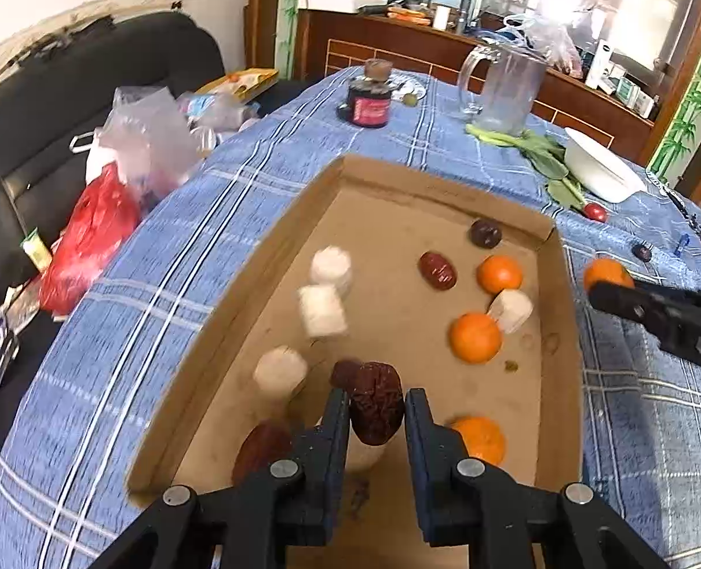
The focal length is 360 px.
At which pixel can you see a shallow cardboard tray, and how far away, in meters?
(240, 286), 0.199 meters

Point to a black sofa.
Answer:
[61,107]

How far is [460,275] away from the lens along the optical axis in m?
0.27

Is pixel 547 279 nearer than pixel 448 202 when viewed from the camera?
Yes

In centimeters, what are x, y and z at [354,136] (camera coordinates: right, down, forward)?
(0.2, -17.2, 38.9)

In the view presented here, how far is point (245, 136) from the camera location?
0.36m

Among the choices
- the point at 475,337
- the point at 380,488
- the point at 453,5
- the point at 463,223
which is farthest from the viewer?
the point at 453,5

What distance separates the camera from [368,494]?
0.16 m

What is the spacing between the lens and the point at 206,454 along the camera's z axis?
162 mm

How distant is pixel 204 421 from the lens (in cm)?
17.4

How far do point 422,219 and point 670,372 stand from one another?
28.2 centimetres

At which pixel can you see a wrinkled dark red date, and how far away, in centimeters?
(376, 401), 11.6 centimeters

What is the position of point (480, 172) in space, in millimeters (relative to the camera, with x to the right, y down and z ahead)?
(150, -133, 383)

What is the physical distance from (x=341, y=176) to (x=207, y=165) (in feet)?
0.45

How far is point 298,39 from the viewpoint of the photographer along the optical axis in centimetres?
107.8

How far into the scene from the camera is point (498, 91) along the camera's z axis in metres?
0.42

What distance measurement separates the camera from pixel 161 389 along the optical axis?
0.18 metres

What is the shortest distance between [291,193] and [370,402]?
0.24 m

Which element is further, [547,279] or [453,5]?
[453,5]

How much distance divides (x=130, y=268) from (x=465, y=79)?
45.5 cm
